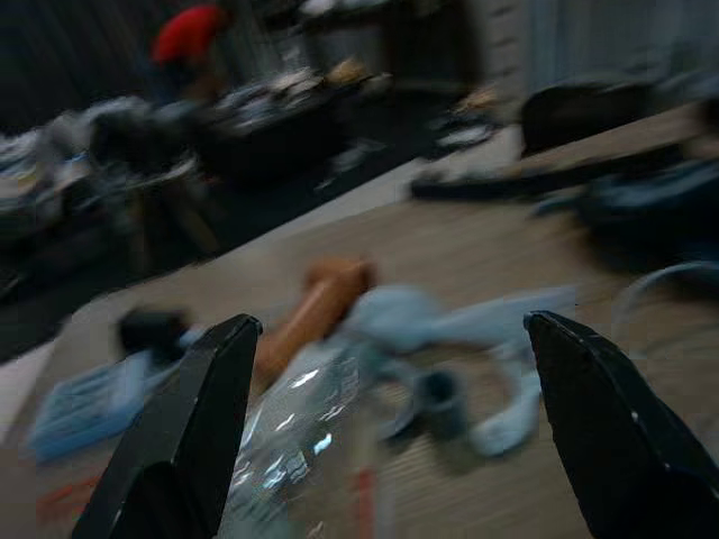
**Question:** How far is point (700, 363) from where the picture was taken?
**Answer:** 0.252 meters, roughly.

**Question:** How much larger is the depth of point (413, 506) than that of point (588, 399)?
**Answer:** Close to 0.143 meters.

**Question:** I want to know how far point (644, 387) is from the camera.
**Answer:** Point (644, 387) sits about 0.076 meters away.

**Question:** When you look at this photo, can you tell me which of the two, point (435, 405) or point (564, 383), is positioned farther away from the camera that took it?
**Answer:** point (435, 405)

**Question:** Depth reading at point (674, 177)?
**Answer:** I'd estimate 0.339 meters.

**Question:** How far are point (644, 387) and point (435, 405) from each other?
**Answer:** Roughly 0.175 meters in a straight line.

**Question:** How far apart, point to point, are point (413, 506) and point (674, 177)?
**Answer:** I'd say 0.298 meters.

